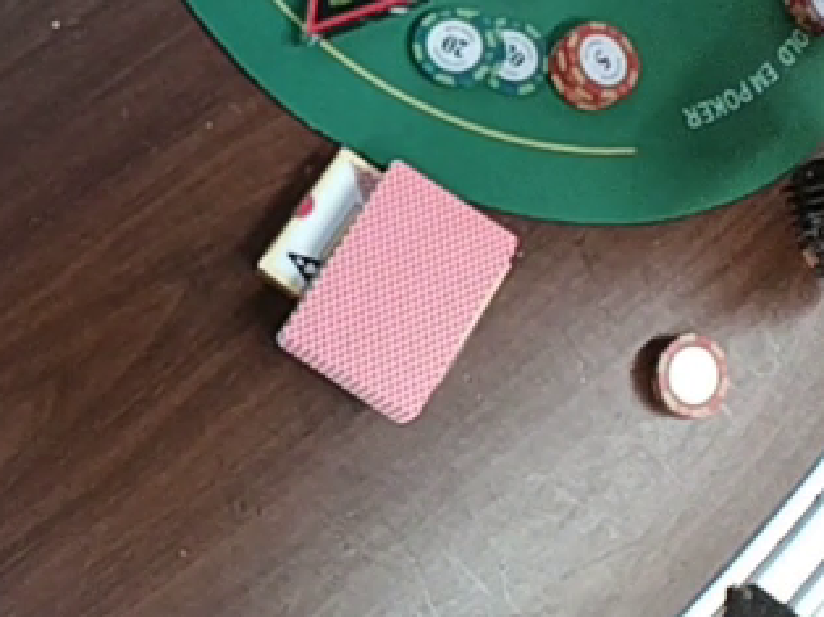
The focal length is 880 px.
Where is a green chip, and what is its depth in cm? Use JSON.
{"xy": [455, 43], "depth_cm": 41.7}
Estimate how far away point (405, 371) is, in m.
0.350
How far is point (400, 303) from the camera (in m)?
0.356
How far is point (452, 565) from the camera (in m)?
0.366
